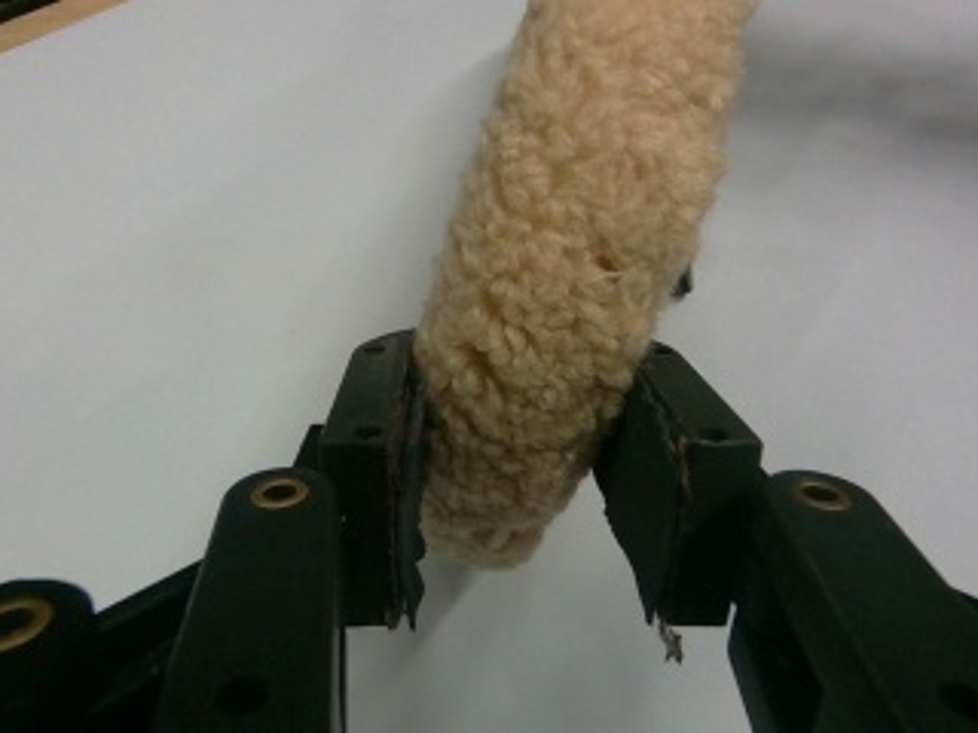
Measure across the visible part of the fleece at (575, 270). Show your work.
True size ≈ 3.2 cm
Edges: (447, 228), (667, 301)
Apparent size = √((667 − 447)² + (301 − 228)²) = 232 px
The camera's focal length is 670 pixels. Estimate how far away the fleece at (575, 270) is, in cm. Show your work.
Distance from the camera = focal length × true size ÷ apparent size = 670 × 3.2 ÷ 232 = 9.2 cm
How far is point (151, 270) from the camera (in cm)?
23.6
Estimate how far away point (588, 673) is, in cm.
14.8
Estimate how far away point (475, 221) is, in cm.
9.0
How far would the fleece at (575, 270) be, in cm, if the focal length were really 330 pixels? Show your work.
Distance from the camera = focal length × true size ÷ apparent size = 330 × 3.2 ÷ 232 = 4.6 cm
